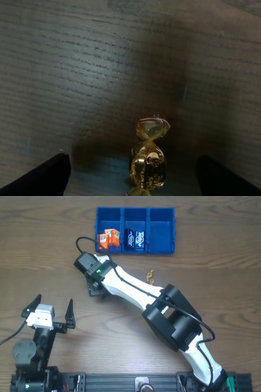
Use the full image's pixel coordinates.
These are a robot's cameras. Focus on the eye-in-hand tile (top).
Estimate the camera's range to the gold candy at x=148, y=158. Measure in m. about 0.09 m
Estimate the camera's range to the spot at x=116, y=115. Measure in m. about 0.10 m
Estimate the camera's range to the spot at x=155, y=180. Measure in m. about 0.09 m
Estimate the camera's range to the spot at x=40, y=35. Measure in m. about 0.10 m
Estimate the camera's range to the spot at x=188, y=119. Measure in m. about 0.10 m
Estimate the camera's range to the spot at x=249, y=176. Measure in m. about 0.10 m
